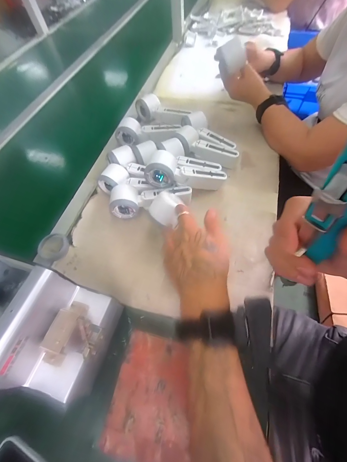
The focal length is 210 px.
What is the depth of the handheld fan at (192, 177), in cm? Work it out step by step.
Endpoints: (147, 162), (220, 188)
Real span ~ 15.8 cm
Apparent span = sqrt((220 - 147)**2 + (188 - 162)**2) = 77 px
Distance from the camera = focal length * real span / apparent span = 210 * 15.8 / 77 = 43.1 cm
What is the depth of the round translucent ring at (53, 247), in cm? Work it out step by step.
Endpoints: (37, 247), (69, 247)
Real span ~ 6.2 cm
Apparent span = 69 - 37 = 32 px
Distance from the camera = focal length * real span / apparent span = 210 * 6.2 / 32 = 40.7 cm
